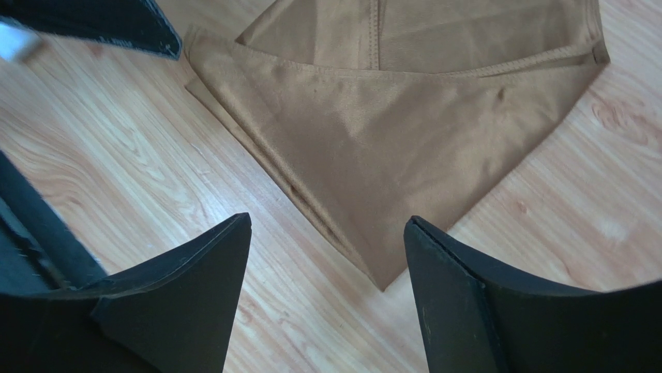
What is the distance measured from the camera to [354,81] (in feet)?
0.881

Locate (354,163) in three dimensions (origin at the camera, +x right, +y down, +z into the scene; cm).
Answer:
(2.1, -1.7, 26.0)

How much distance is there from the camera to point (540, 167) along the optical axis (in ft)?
0.822

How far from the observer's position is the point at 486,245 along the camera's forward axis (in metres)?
0.246

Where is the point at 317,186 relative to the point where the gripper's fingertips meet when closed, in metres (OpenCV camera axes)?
(-0.007, -0.016, 0.109)

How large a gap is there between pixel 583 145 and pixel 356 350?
230 millimetres

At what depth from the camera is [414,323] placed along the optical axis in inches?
9.54

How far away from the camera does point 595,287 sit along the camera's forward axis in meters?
0.237

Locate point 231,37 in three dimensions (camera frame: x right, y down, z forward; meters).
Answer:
(-0.081, -0.125, 0.281)

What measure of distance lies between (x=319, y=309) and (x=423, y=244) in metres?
0.152

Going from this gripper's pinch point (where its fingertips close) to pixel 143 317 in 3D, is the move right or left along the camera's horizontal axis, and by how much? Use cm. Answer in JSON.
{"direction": "left", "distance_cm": 3.6}

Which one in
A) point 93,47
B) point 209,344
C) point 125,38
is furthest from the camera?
point 93,47

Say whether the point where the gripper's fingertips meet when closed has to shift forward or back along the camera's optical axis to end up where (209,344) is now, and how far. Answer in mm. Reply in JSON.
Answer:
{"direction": "back", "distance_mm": 47}

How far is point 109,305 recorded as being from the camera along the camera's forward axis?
56 mm

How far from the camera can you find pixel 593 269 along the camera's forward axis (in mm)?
239

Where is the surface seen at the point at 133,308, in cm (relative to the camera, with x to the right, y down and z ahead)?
(-3.7, 2.4, 6.3)

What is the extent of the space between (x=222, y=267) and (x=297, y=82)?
0.634ft

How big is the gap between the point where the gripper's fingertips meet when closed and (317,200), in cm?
10.8

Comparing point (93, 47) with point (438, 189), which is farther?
point (93, 47)

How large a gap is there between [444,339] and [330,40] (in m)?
0.244

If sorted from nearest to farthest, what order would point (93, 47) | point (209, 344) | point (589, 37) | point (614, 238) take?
point (209, 344) < point (614, 238) < point (589, 37) < point (93, 47)

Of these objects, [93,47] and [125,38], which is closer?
[125,38]

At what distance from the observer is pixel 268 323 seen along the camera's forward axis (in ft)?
0.818

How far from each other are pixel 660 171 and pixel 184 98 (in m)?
0.372

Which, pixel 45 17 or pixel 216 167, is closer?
pixel 45 17

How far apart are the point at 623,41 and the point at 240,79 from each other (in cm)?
30.5

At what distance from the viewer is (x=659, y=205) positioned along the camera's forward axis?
0.793 ft
